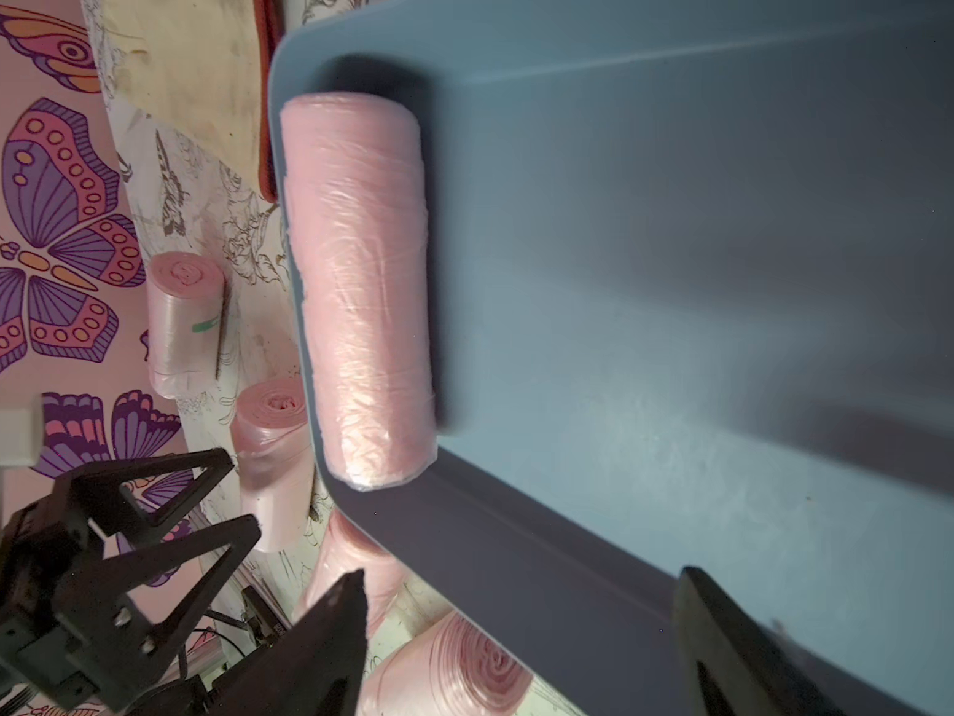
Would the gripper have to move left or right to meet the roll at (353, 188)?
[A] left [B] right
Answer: [A]
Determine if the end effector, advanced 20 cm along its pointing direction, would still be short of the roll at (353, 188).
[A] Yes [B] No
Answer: [B]
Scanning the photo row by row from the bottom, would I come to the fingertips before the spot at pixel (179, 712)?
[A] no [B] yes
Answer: [A]
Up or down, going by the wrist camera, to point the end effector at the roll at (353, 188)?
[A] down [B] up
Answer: [B]
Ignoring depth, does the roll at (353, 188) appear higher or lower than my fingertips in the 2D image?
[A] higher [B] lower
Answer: [A]
